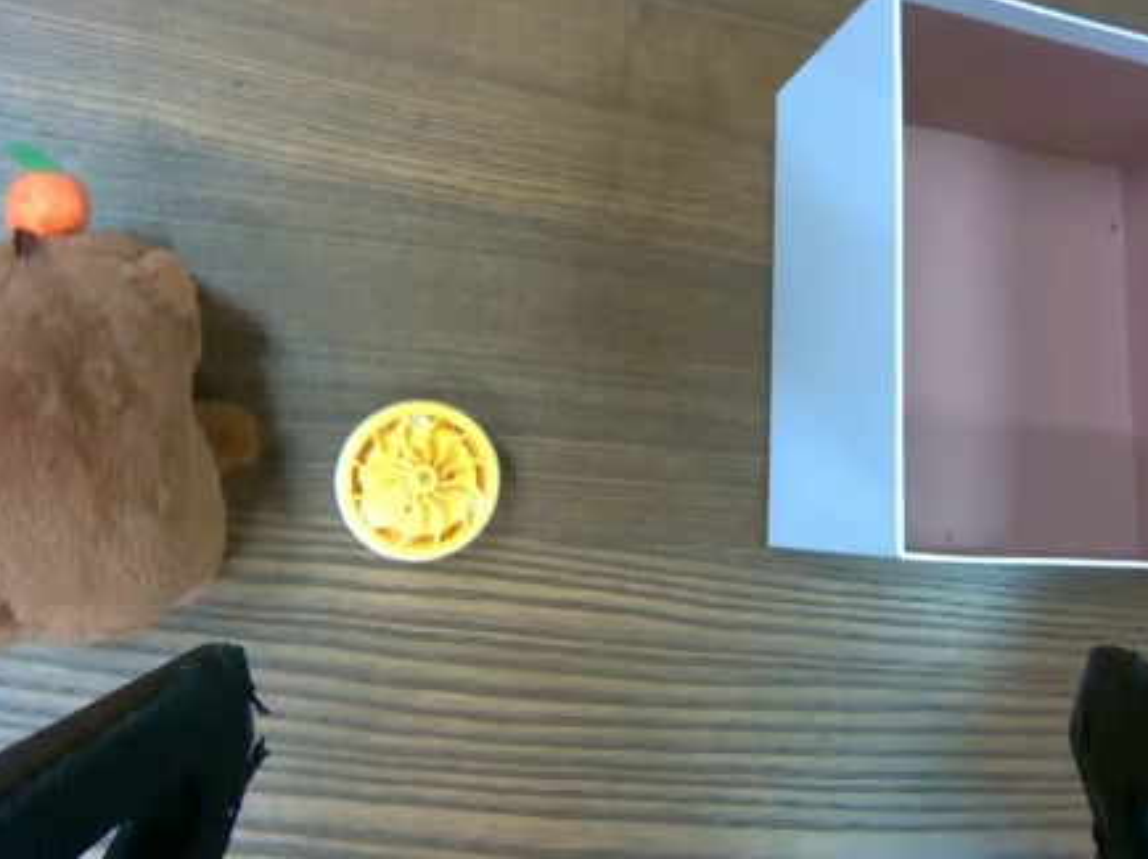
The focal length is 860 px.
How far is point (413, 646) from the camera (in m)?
0.290
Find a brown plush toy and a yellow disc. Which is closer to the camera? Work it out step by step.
Brown plush toy: pixel (35, 506), depth ≈ 19.3 cm
Yellow disc: pixel (416, 463), depth ≈ 27.2 cm
Depths: 19.3 < 27.2
Closer to the camera: brown plush toy
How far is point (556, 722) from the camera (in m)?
0.301
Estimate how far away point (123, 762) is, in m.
0.073
